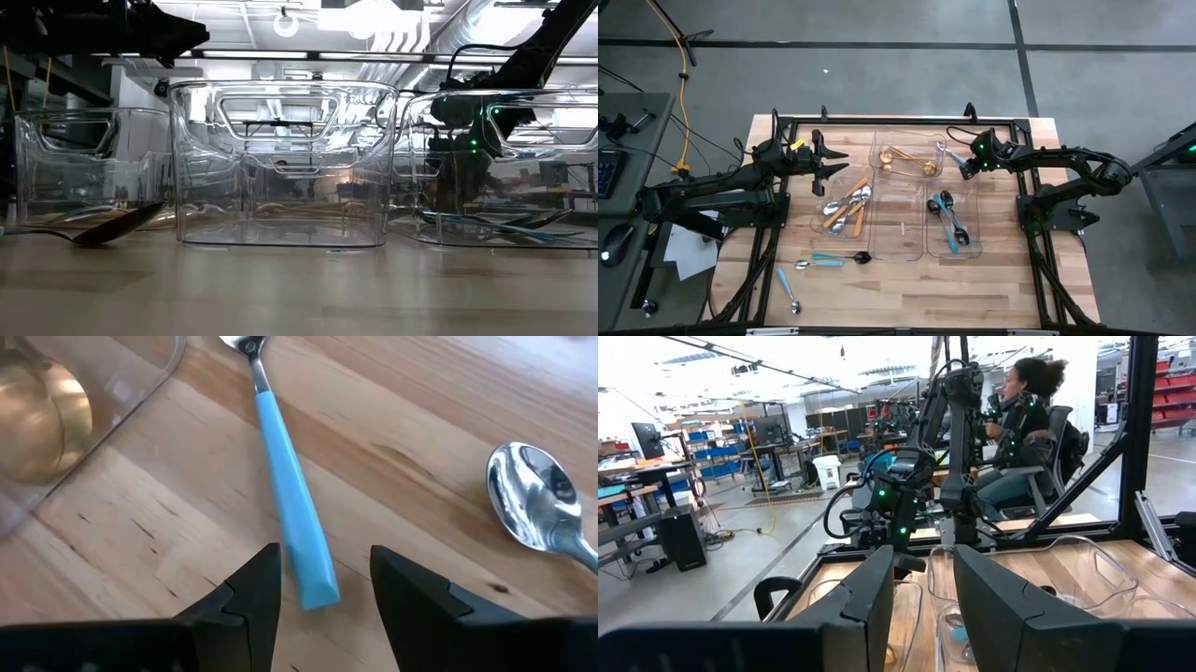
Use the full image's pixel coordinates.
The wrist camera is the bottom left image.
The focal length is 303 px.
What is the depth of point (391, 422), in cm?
12.4
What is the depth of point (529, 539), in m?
0.105
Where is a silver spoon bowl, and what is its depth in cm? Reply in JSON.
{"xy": [531, 509], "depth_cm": 10.7}
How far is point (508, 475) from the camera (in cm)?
10.7
